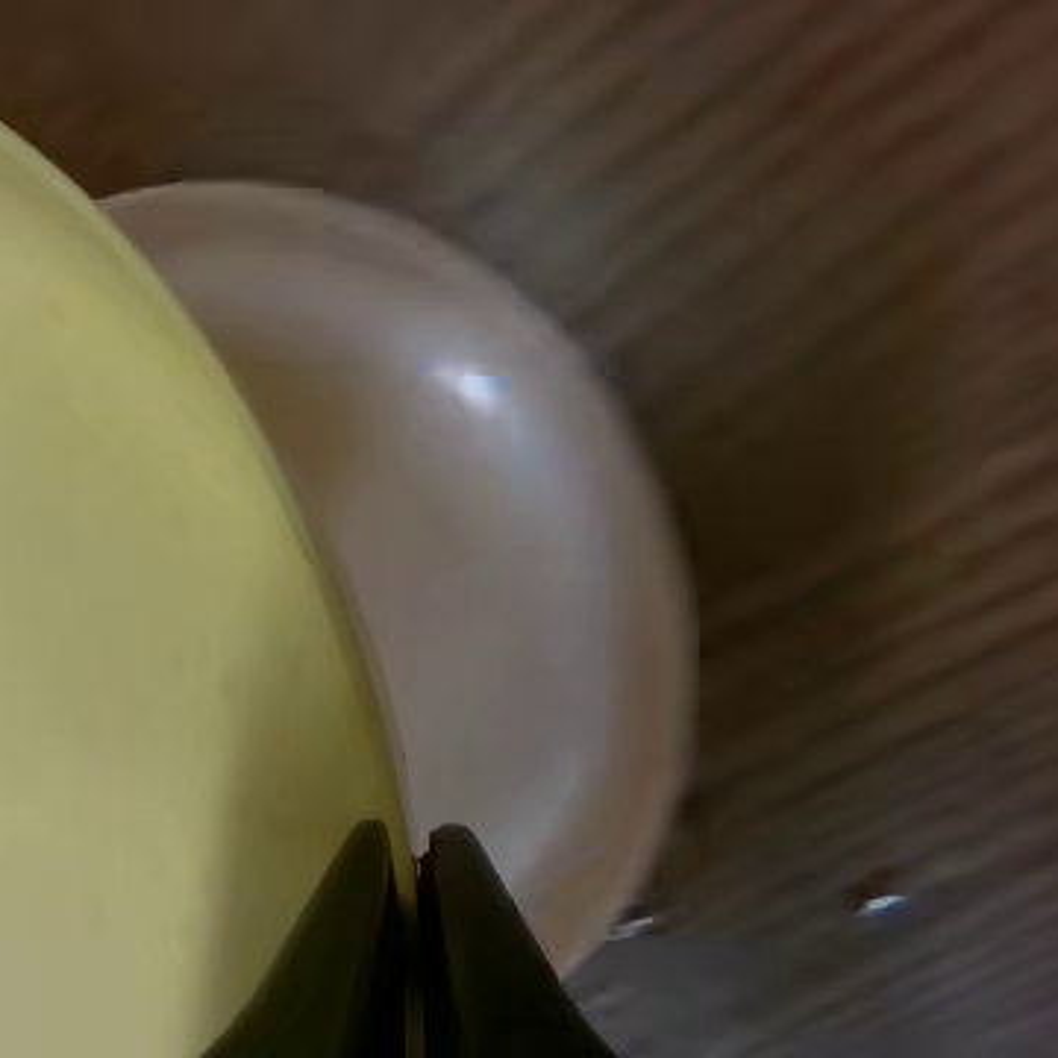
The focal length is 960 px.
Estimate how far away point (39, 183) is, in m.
0.10
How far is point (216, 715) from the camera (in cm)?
10.2
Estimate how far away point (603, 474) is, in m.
0.19
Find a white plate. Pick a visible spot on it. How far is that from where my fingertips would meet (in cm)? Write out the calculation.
Where the fingertips would meet: pixel (407, 875), depth ≈ 9.5 cm
White plate: pixel (427, 398), depth ≈ 19.5 cm
Forward = object depth − fingertip depth = 19.5 − 9.5 = 10.0 cm
Right of the fingertips ≈ 0.4 cm
Down from the fingertips ≈ -6.1 cm
Total distance = √(forward² + right² + down²) = √(10.0² + 0.4² + (-6.1)²) = 11.7 cm
